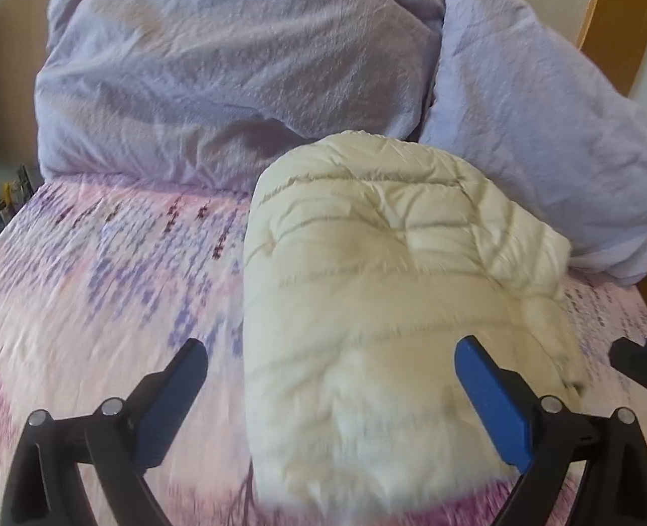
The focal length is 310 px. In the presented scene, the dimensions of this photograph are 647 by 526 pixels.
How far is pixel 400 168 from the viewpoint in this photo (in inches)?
10.20

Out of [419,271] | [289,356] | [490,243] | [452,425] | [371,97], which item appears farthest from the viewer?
[371,97]

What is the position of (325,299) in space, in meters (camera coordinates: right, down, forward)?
(0.001, 0.023, 0.196)

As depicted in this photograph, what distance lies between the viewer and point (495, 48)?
0.786 ft

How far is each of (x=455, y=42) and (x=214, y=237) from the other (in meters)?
0.35

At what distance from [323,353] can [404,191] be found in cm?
15.2

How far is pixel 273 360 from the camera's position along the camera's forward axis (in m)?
0.18

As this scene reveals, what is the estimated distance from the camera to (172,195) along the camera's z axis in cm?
35.8

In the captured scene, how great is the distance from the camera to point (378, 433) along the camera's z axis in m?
0.15

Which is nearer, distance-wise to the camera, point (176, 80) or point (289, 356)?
point (289, 356)

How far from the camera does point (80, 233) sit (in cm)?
29.3

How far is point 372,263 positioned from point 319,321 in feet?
0.18

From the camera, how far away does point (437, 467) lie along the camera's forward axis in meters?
0.14

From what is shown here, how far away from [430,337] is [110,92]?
43.4 centimetres

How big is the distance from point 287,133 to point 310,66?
3.59 inches

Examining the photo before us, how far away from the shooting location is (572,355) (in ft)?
0.61

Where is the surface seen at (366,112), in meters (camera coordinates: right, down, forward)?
(0.048, -0.171, 0.319)

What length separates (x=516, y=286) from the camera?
23.1cm

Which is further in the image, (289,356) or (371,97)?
(371,97)

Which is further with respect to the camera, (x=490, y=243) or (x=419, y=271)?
(x=490, y=243)

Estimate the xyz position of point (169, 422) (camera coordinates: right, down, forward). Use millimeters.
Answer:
(-46, 48, 75)

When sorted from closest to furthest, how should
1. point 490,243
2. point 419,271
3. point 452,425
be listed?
point 452,425 → point 419,271 → point 490,243

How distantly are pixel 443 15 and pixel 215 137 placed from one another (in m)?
0.31
